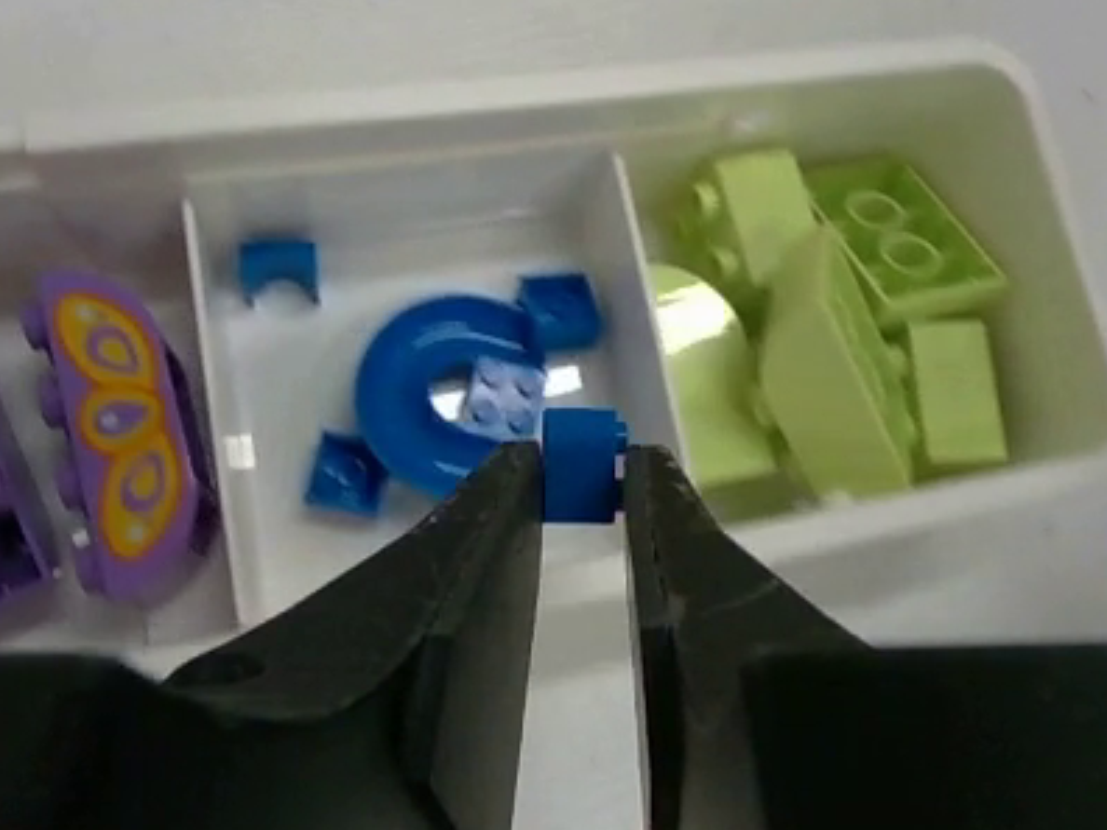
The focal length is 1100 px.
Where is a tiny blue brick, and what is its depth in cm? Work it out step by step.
Pixel: (582, 468)
Edge pixels: (584, 409), (584, 523)
Size in pixels = 523 - 409 = 114 px
Physical size ≈ 1.6 cm
Distance from the camera = focal length * physical size / size in pixels = 1100 * 1.6 / 114 = 15.4 cm
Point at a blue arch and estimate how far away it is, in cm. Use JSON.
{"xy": [387, 395], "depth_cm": 22.7}
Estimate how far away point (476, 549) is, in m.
0.104
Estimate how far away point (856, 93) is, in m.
0.233
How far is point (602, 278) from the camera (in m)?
0.248
